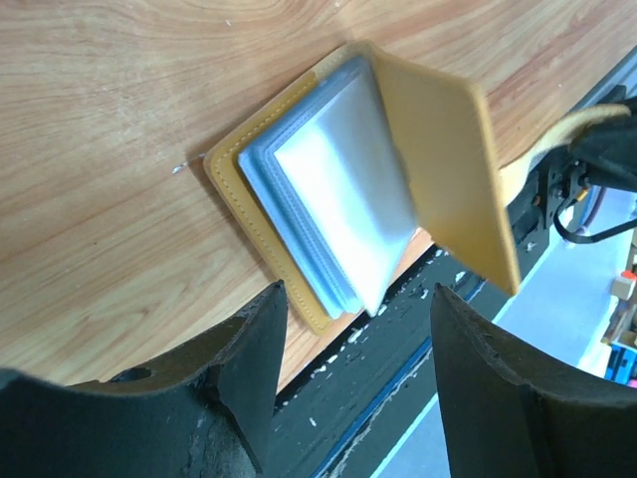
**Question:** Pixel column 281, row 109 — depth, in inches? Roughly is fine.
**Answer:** 6 in.

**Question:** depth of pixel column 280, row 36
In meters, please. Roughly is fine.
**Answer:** 0.15 m.

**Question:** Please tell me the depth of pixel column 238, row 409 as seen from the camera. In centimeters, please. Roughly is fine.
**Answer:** 9 cm.

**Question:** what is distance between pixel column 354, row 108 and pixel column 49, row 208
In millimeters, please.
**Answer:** 110 mm.

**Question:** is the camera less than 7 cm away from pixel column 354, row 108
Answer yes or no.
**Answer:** No.

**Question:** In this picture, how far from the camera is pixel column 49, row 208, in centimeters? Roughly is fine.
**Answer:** 12 cm.

